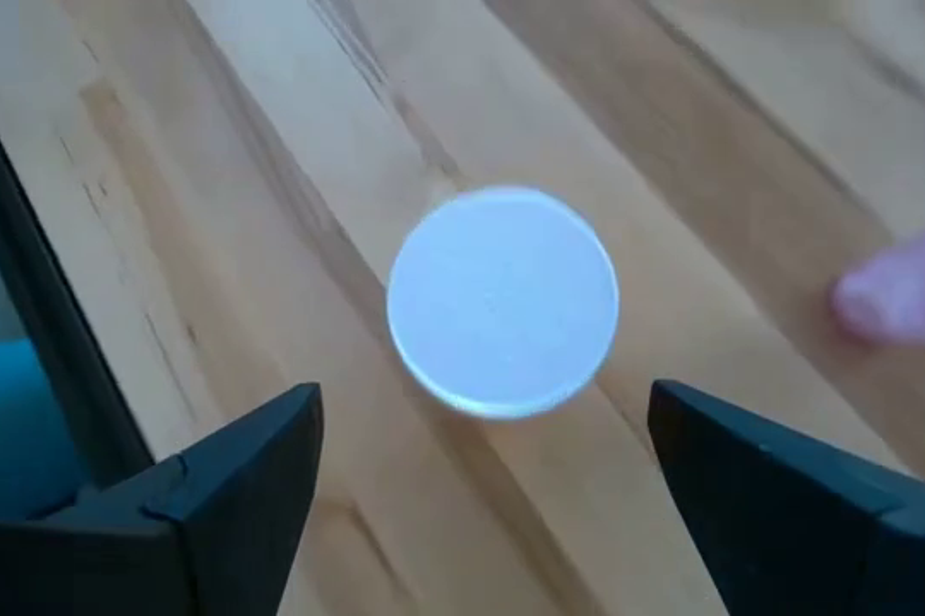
Question: Moving a pointer rightward across the image, is the pink-tinted bottle seen at (903, 298) reached after the white cap seen at (504, 296)?
Answer: yes

Question: With pixel columns counted from the left edge, is the centre column minus the pink-tinted bottle seen at (903, 298)'s column negative or positive?
Answer: negative

